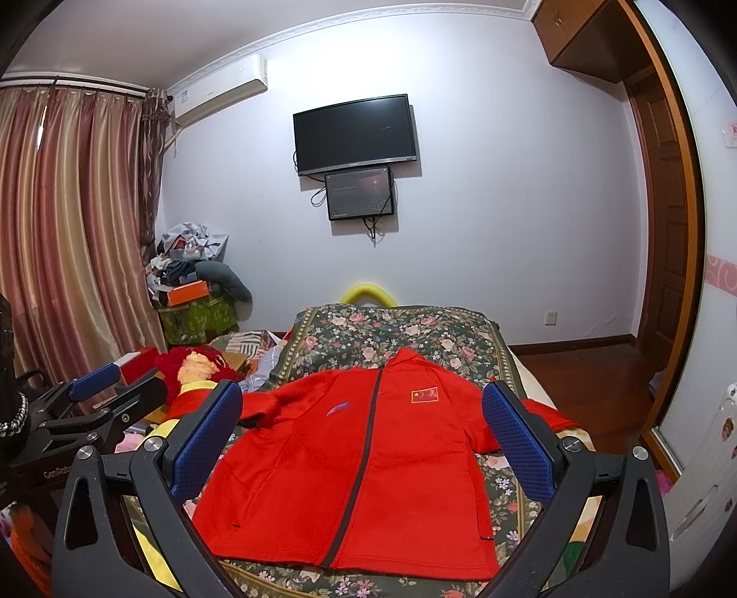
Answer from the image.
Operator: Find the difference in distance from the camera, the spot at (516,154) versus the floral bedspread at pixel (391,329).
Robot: 0.37 m
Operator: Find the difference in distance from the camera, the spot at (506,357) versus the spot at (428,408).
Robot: 0.22 m
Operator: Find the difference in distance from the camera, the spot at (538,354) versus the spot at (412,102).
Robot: 0.26 m
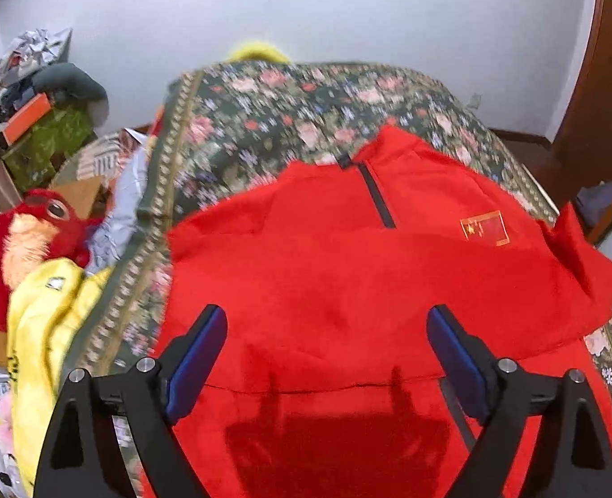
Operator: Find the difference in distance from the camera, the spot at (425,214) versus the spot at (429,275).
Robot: 0.04 m
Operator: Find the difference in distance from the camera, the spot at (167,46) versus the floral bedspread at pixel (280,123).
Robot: 0.47 m
